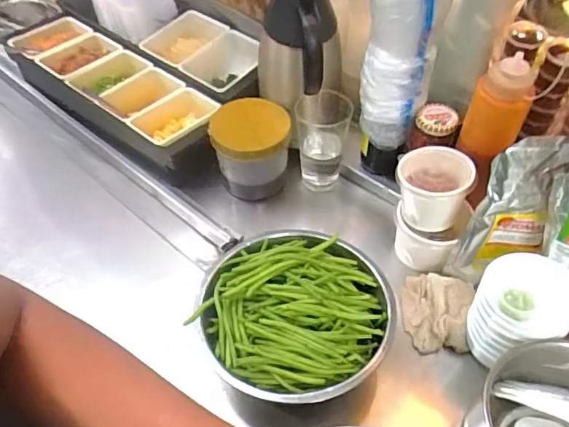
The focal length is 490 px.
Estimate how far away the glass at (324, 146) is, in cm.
80.3
